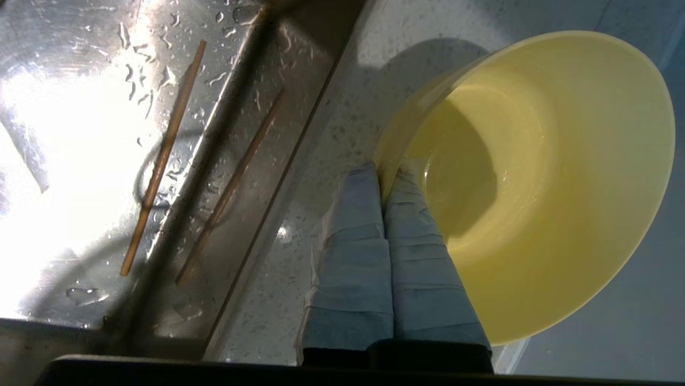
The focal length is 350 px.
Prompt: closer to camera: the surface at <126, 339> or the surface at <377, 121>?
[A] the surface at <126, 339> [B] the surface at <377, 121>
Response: [B] the surface at <377, 121>

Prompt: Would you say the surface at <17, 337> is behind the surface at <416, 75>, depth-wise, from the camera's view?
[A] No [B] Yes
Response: [B] Yes

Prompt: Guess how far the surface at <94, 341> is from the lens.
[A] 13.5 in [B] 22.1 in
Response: [A] 13.5 in

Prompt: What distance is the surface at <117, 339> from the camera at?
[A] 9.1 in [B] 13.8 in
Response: [B] 13.8 in

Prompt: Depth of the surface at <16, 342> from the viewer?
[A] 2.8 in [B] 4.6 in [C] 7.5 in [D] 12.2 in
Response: [D] 12.2 in

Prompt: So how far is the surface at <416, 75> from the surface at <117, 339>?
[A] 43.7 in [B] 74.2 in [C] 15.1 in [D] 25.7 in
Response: [C] 15.1 in

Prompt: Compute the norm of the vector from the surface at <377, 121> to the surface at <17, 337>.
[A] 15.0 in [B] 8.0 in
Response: [A] 15.0 in

